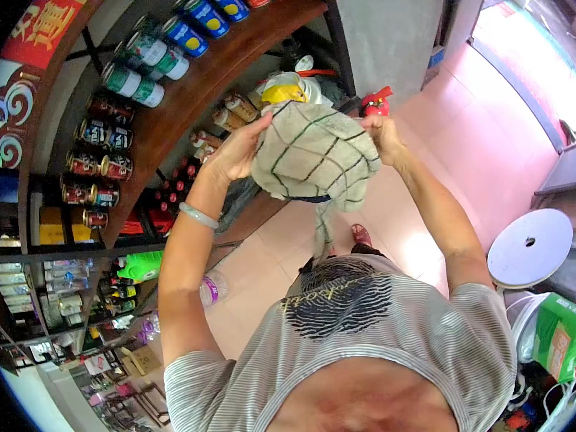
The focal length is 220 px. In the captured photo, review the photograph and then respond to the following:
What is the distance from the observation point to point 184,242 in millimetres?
288

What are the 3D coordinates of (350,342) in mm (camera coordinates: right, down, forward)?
(63, 133, 198)

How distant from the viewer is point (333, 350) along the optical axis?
0.636ft

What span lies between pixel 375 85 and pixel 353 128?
69.2 centimetres

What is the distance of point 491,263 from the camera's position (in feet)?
2.814

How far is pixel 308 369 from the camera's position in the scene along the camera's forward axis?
0.590 ft

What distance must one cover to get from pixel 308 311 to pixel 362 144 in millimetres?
258

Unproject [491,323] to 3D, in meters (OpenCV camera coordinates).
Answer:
(0.208, 0.117, 0.135)

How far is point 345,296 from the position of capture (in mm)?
280

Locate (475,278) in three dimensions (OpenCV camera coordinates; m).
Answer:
(0.247, 0.086, 0.206)

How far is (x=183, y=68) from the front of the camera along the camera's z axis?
42.1cm

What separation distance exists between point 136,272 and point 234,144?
44.22 inches

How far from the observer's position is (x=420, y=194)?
319 millimetres

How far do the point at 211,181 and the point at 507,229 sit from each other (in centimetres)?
167.7

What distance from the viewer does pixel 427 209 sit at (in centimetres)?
30.9

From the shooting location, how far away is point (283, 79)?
0.674 metres

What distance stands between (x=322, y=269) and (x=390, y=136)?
286mm
